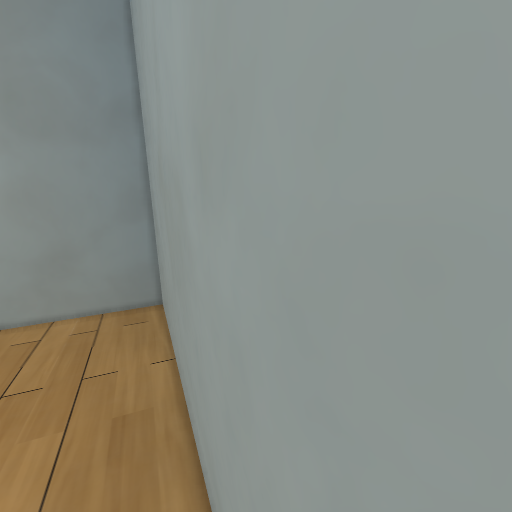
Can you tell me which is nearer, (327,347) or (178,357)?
(327,347)

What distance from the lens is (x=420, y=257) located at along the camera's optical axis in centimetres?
6.8

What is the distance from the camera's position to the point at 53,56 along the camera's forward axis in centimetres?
120.8

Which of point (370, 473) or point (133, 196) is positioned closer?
point (370, 473)

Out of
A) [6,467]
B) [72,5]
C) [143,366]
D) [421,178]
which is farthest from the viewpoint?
[72,5]

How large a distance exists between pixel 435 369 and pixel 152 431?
78.5 centimetres

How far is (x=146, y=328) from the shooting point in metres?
1.253

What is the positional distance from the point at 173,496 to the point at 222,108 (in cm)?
64.5

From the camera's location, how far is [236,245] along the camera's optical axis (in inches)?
7.96

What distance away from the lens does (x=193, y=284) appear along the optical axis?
416 mm

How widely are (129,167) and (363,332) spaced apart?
1489 mm

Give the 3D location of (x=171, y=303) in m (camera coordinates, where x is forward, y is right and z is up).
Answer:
(0.900, -0.255, -0.143)

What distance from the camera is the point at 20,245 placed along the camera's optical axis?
1275mm

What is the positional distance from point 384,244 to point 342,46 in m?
0.057

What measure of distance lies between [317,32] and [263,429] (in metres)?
0.207

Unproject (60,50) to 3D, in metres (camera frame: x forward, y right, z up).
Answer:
(1.213, -0.794, 0.835)

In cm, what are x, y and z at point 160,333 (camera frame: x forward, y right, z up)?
(120.0, -38.4, -31.2)

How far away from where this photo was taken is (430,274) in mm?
66

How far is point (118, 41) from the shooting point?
1278 mm

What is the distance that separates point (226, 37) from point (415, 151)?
0.160 m

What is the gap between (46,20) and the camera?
1182 millimetres

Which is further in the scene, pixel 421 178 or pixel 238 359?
pixel 238 359

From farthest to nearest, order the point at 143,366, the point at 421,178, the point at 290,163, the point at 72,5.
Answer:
the point at 72,5, the point at 143,366, the point at 290,163, the point at 421,178
